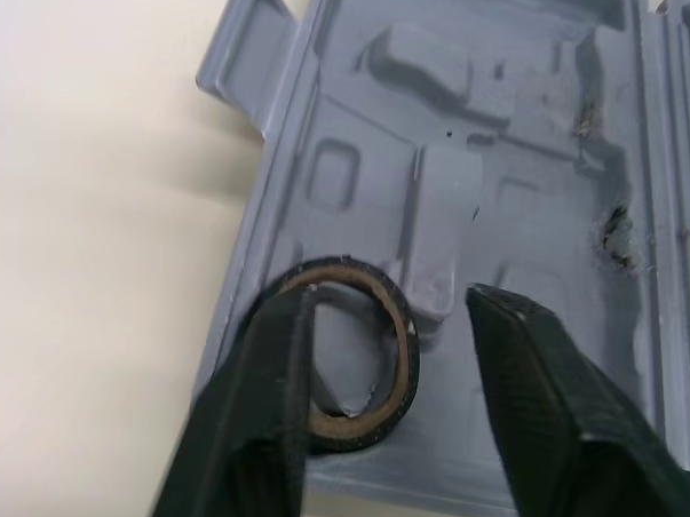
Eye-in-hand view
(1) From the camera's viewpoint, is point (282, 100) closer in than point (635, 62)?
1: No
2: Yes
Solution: 2
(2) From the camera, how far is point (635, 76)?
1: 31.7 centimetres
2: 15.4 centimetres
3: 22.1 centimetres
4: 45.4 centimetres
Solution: 2
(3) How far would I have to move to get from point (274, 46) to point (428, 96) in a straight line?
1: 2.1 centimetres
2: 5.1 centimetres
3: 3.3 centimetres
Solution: 2
